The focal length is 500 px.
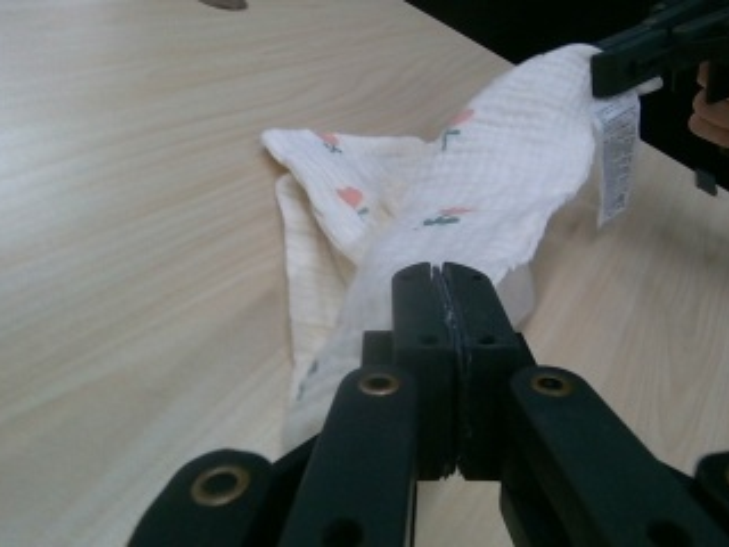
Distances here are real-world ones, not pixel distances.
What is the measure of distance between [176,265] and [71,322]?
46 mm

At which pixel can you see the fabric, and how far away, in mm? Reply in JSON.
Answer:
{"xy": [477, 190], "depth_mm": 213}

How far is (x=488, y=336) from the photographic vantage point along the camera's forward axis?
0.08 meters

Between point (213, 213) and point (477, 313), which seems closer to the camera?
point (477, 313)

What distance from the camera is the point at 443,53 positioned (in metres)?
0.50

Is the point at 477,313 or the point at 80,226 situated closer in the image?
the point at 477,313

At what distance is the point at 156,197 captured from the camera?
0.24 metres

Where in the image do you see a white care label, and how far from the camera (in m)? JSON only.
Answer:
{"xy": [618, 156], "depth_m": 0.275}

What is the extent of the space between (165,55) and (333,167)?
0.14m

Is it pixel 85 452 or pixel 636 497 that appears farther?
pixel 85 452

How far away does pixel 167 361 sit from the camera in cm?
18.4

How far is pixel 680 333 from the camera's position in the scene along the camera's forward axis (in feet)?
0.94

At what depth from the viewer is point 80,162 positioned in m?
0.24

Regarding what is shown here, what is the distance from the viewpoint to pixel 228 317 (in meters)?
0.20

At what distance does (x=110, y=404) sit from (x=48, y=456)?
0.02 meters

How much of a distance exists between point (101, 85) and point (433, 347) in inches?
11.39

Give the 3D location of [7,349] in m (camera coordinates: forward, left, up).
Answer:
(0.170, 0.119, -0.026)

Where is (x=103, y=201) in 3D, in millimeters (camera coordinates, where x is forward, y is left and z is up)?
(228, 117, 32)

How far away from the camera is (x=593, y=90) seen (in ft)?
0.83
